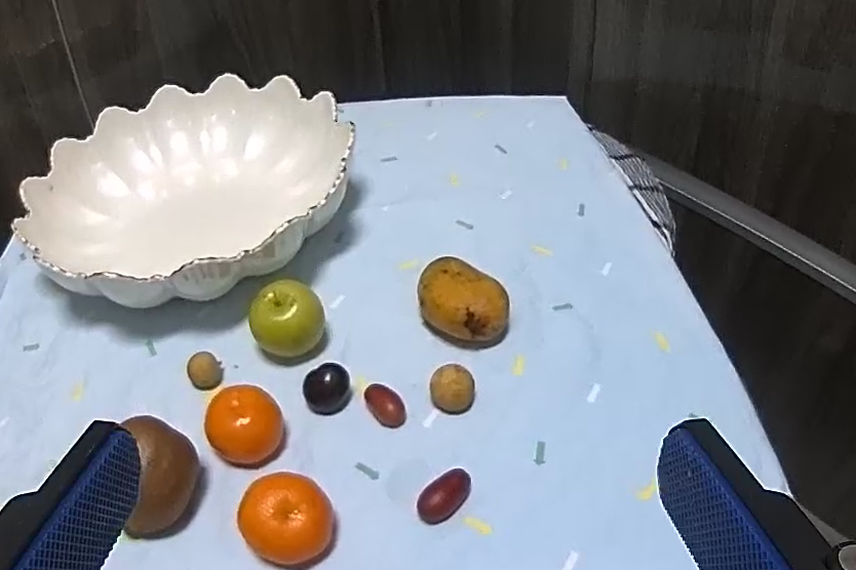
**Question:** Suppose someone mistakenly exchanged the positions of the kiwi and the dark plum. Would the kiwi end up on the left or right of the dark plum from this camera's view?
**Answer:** right

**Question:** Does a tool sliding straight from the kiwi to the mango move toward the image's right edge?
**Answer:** yes

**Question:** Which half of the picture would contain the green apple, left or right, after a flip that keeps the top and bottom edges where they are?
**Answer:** right

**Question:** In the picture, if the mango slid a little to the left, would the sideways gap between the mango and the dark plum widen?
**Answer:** no

